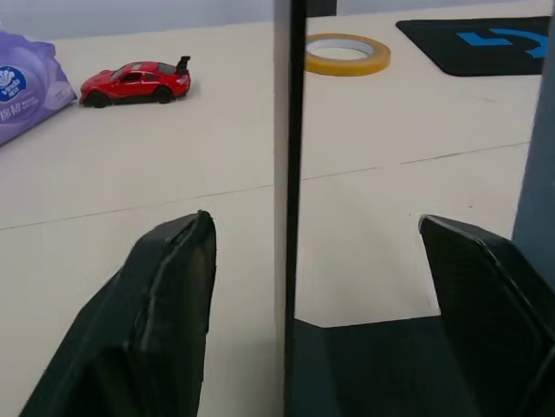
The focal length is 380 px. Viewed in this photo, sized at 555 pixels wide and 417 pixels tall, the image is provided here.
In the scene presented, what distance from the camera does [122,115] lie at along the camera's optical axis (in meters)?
0.331

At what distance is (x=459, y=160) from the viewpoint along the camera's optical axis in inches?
10.24

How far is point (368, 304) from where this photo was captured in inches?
6.60

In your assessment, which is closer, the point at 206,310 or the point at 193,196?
the point at 206,310

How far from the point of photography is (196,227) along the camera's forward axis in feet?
0.280

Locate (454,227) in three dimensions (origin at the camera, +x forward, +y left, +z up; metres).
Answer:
(0.083, -0.039, -0.004)

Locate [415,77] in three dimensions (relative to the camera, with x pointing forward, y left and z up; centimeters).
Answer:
(38.4, -14.4, 13.7)

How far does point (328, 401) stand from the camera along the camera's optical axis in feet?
0.444

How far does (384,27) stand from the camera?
52.4 cm

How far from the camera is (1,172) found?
26.8 centimetres

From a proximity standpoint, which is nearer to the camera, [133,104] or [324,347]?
[324,347]

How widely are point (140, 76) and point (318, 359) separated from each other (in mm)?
300

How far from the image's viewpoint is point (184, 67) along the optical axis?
351 mm

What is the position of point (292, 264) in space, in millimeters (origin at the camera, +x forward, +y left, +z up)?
(62, -2, -9)

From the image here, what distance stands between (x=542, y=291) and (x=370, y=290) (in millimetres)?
114

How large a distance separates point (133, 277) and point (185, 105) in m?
0.304

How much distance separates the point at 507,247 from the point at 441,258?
0.061 feet

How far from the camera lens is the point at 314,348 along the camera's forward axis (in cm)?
15.0

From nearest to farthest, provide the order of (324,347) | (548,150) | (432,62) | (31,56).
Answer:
(548,150), (324,347), (31,56), (432,62)

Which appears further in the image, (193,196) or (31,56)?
(31,56)

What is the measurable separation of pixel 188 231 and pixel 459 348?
0.204 feet

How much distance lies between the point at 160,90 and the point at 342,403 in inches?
11.91

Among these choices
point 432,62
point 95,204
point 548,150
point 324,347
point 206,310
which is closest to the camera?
point 548,150
